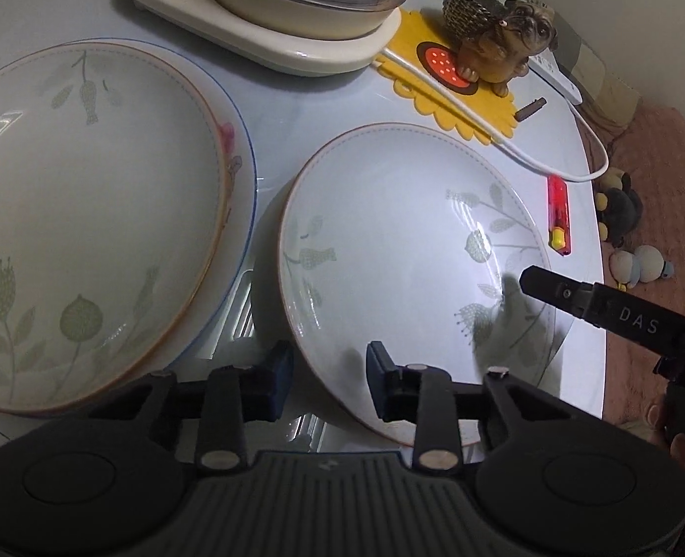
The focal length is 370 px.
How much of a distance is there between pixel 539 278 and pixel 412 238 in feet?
0.283

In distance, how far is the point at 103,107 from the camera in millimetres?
134

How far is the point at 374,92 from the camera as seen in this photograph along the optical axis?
0.248m

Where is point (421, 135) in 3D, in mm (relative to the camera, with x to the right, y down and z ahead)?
(50, -90, 221)

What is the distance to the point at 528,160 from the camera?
0.964 ft

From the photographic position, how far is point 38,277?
126 mm

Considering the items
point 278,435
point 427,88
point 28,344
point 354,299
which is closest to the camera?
point 28,344

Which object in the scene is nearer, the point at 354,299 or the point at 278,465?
the point at 278,465

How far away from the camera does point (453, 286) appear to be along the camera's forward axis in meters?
0.227

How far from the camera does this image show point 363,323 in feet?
0.640

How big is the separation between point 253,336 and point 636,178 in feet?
5.505

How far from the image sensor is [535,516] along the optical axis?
0.142ft

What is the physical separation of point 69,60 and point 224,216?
0.388ft

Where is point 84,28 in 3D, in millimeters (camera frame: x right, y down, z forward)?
(-187, -181, 175)

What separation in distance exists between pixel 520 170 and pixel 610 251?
42.84 inches

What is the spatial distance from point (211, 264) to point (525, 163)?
0.947 feet

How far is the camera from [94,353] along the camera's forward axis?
12.8 cm

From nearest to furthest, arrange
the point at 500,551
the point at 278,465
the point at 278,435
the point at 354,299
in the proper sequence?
the point at 500,551
the point at 278,465
the point at 278,435
the point at 354,299

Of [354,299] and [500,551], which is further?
[354,299]

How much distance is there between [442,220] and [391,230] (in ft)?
0.134

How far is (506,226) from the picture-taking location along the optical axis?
0.246 m

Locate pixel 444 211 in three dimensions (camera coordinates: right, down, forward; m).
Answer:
(0.067, -0.043, 0.236)
